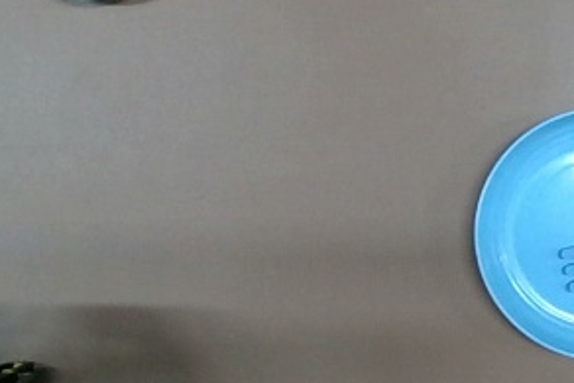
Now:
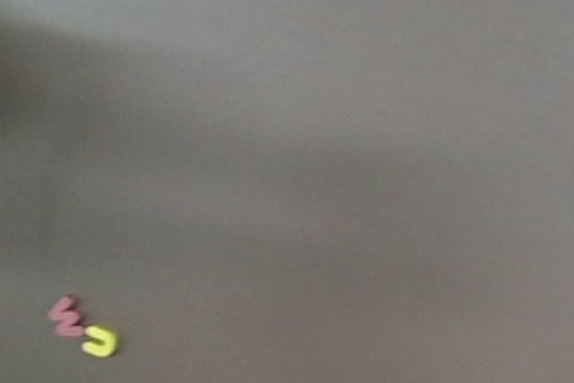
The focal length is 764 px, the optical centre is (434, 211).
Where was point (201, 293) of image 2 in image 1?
[95, 379]
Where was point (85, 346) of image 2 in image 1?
out of view
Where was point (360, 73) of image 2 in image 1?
[194, 167]
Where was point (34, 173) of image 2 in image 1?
out of view
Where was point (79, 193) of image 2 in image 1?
out of view
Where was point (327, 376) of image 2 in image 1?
out of view
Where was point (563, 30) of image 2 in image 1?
[349, 102]
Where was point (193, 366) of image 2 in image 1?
out of view
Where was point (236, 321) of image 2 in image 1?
out of view
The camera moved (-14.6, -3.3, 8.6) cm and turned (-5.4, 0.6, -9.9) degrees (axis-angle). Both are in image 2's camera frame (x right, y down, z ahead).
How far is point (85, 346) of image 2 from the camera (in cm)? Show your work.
Match in image 1: out of view, so can't triangulate
Depth by eye ≈ 63.3 cm
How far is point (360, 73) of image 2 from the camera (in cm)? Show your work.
Match in image 1: (194, 167)
Lens distortion: small
Corrected for the turn = (194, 167) rotated by (5.4, -0.6, 9.9) degrees = (200, 52)
Parallax in x = 200 − 360 = -160 px
Pixels from centre = 200 − 434 = -234 px
Depth = (focal length × move right − pixels from centre × move ahead) / parallax = (764 × (-14.6) − (-234) × 8.6) / (-160) = (-11154.4 − (-2012.4)) / (-160) = -9142 / (-160) = 57.1 cm
